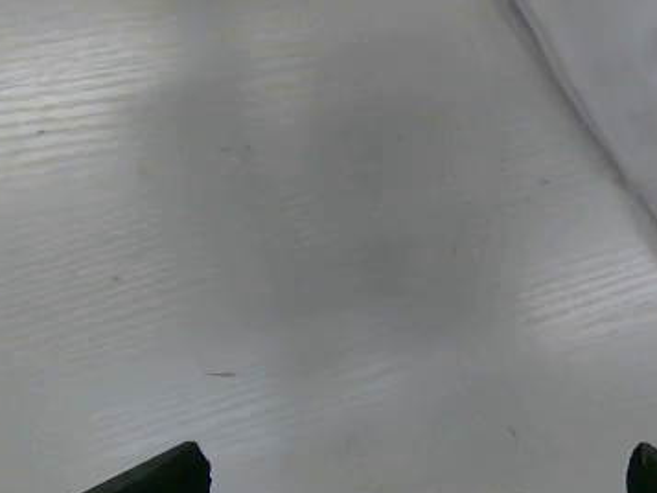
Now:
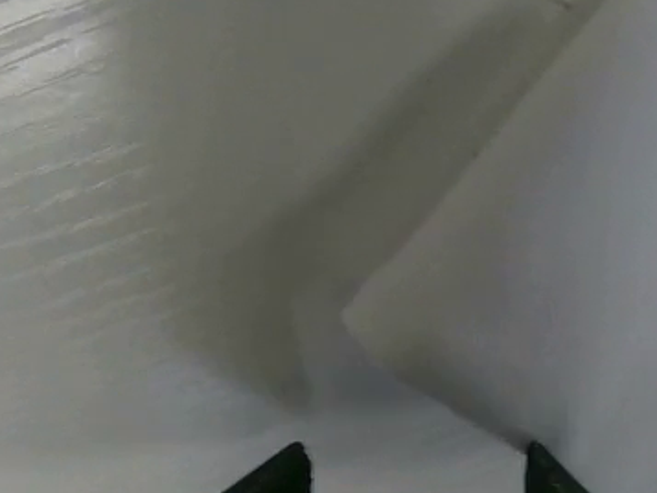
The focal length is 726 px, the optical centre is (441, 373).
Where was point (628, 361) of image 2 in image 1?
[606, 57]
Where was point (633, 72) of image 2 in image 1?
out of view
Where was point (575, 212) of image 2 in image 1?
out of view
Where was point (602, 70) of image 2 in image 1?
out of view
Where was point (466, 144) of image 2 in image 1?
out of view
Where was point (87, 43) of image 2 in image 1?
out of view
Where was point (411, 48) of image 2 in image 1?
out of view
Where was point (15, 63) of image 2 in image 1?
out of view
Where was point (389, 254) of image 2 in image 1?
out of view
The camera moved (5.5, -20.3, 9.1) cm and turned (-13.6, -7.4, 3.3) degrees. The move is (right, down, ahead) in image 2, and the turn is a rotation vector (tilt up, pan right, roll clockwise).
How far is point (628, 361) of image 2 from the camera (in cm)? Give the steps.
Same point in image 1: (606, 57)
Lens distortion: small
Corrected for the turn = (606, 57) rotated by (13.6, 7.4, -3.3) degrees = (715, -211)
Disparity in y = -211 − 361 = -572 px
Pixels from centre = -211 − 373 = -584 px
Depth = (focal length × move down − pixels from centre × move ahead) ÷ disparity = (726 × (-20.3) − (-584) × 9.1) ÷ (-572) = (-14737.8 − (-5314.4)) ÷ (-572) = -9423.4 ÷ (-572) = 16.5 cm
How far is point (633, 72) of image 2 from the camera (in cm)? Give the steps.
Same point in image 1: out of view, so can't triangulate
Depth by eye ≈ 12.4 cm
